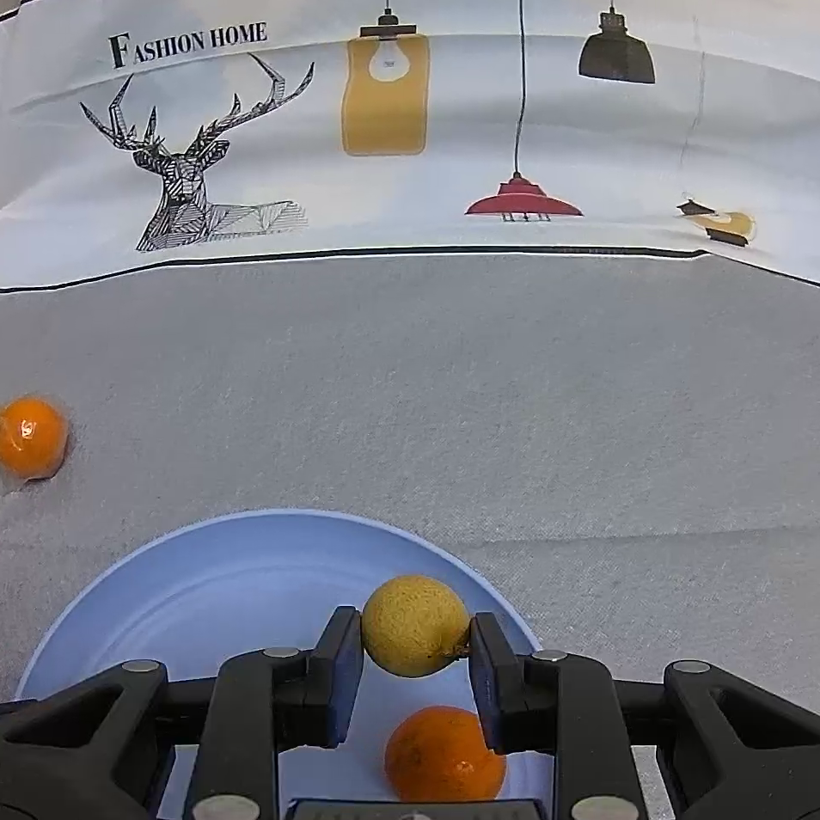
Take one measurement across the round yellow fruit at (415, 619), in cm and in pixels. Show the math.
True span ≈ 2.3 cm
Opposite edges: (415, 575), (415, 676)
Span in the image = 676 - 575 = 101 px
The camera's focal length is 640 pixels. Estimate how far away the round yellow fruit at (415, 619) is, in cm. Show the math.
Depth = focal length × true span / span in the image = 640 × 2.3 / 101 = 14.6 cm
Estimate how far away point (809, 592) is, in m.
0.243
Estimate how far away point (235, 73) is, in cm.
40.8
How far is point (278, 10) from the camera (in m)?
0.376
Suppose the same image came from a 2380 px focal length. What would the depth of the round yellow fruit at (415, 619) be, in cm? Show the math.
Depth = focal length × true span / span in the image = 2380 × 2.3 / 101 = 54.2 cm
